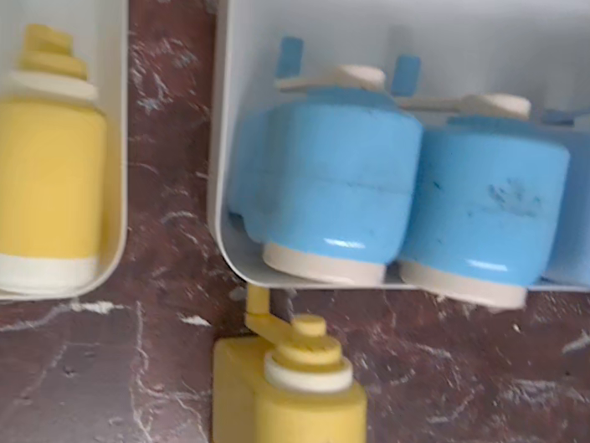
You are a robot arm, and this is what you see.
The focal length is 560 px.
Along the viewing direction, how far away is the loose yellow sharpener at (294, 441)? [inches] Approx. 8.9in
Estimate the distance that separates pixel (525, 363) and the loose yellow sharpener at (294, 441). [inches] Approx. 7.8in
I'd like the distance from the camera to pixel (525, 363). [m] Approx. 0.377m
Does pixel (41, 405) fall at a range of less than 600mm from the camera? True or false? True
